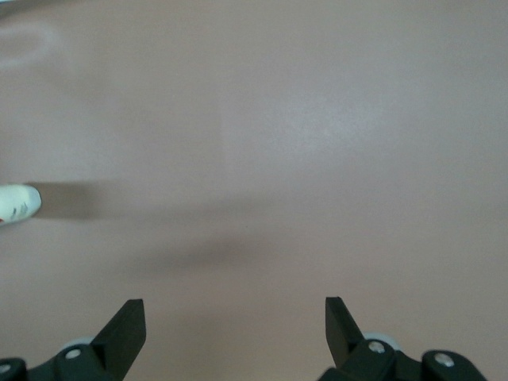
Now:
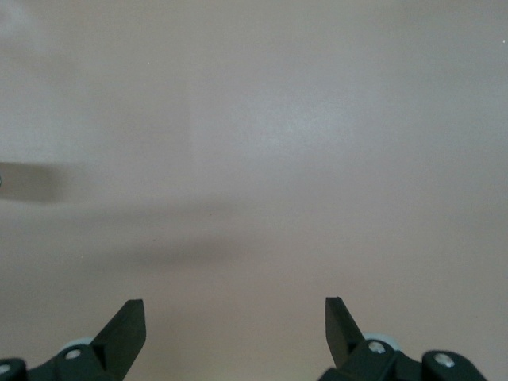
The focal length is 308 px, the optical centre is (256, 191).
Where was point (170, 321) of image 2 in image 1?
[209, 337]
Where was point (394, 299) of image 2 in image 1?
[452, 312]
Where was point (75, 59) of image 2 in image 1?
[104, 76]
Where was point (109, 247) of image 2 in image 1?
[145, 263]
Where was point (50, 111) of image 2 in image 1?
[83, 129]
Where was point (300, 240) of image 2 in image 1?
[343, 251]
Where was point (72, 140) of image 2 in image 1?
[106, 156]
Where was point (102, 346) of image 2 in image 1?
on the gripper
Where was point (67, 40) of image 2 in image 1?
[96, 57]
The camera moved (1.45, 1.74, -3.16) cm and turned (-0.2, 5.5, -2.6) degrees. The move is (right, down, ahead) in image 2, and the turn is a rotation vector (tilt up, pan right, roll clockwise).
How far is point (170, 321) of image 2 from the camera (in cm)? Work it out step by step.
Match in image 1: (209, 337)
Lens distortion: small
With the camera's turn undone = (209, 337) rotated by (0.2, -5.5, 2.6) degrees = (172, 336)
Shift in y = 336 - 321 = 15 px
Pixels from centre = 336 - 191 = 145 px
Depth = (focal length * move down - pixels from centre * move ahead) / shift = (308 * 1.74 - 145 * (-3.16)) / 15 = (535.92 - (-458.2)) / 15 = 994.12 / 15 = 66.3 cm
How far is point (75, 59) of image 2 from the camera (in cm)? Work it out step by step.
Match in image 1: (104, 76)
Lens distortion: small
With the camera's turn undone = (104, 76) rotated by (0.2, -5.5, 2.6) degrees = (71, 61)
Shift in x = 71 - 75 = -4 px, too small to triangulate
Depth ~ 59.4 cm
